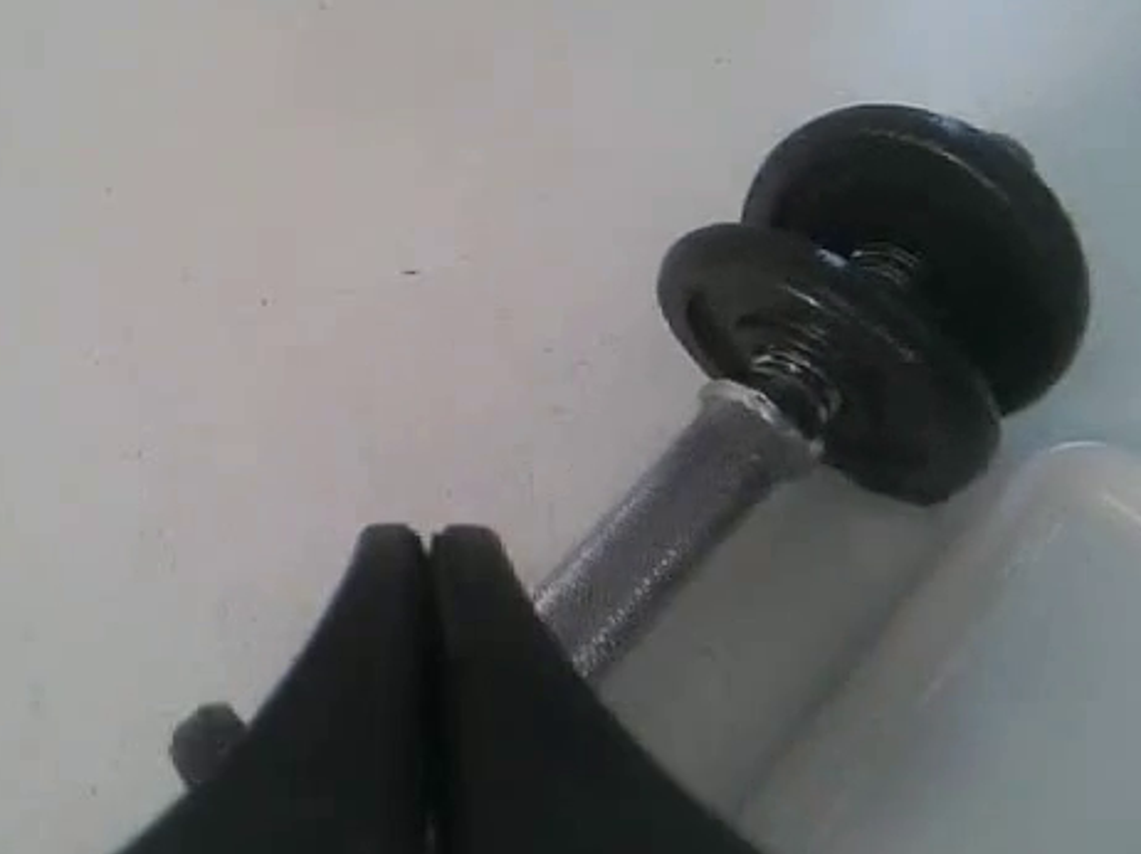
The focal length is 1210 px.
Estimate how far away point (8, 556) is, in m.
0.346
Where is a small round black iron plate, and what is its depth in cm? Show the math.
Pixel: (912, 178)
Edge pixels: (804, 126), (1084, 333)
Size in pixels = √((1084 − 804)² + (333 − 126)²) = 348 px
Actual size ≈ 8.8 cm
Distance from the camera = focal length × actual size / size in pixels = 1210 × 8.8 / 348 = 30.6 cm
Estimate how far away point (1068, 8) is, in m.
0.454
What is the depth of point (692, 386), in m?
0.356
